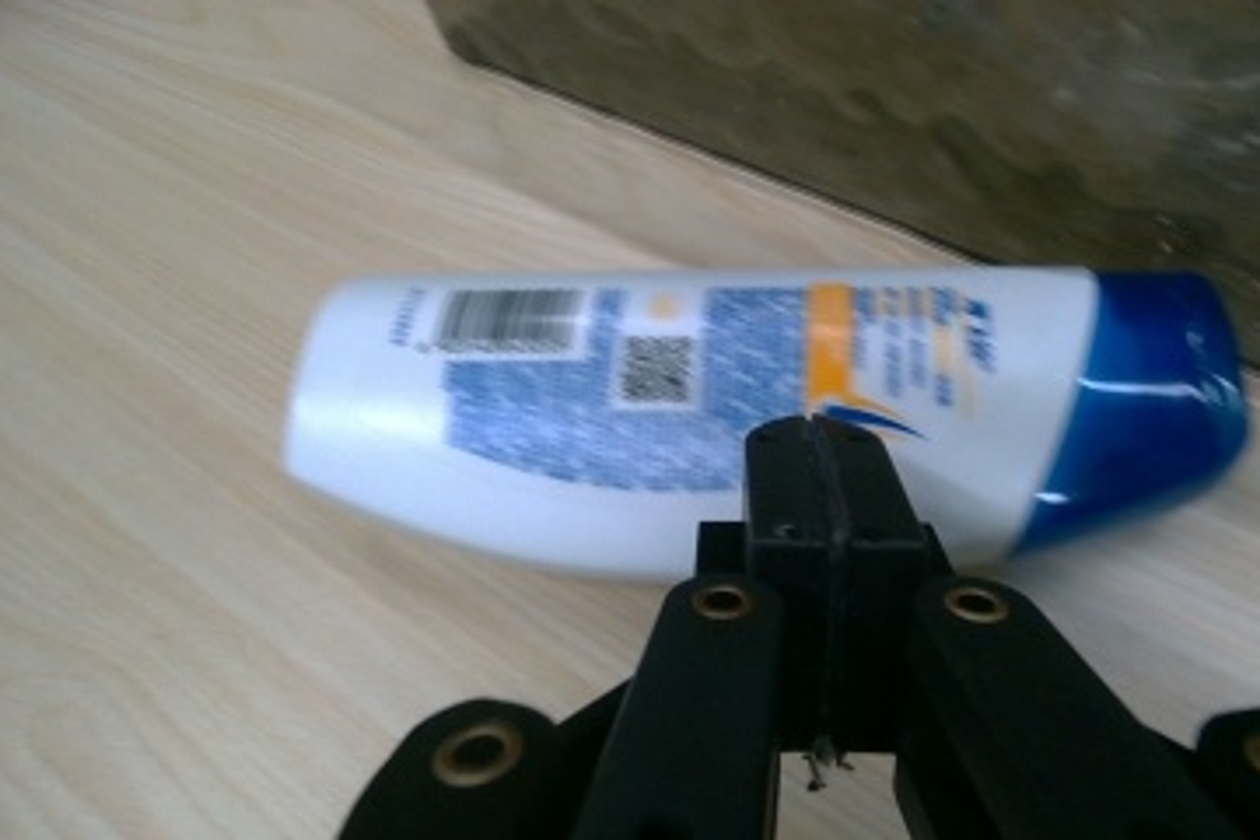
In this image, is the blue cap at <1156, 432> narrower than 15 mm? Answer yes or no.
No.
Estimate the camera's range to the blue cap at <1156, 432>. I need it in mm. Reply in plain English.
The camera is separated from the blue cap at <1156, 432> by 123 mm.
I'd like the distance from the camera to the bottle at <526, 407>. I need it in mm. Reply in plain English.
The depth of the bottle at <526, 407> is 134 mm.
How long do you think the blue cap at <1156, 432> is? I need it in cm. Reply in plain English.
Taking its longest dimension, the blue cap at <1156, 432> measures about 4.5 cm.
